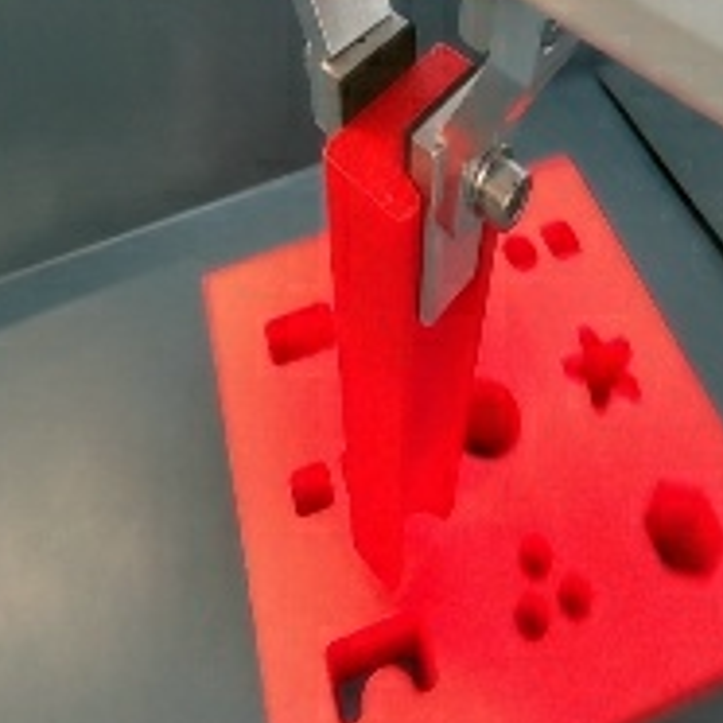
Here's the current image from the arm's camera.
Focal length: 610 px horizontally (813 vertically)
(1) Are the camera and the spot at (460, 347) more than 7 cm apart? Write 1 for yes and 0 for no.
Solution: 1
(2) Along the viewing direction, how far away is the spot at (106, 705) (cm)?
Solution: 28.7 cm
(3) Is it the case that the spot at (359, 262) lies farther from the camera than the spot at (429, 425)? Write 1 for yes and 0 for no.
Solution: 0
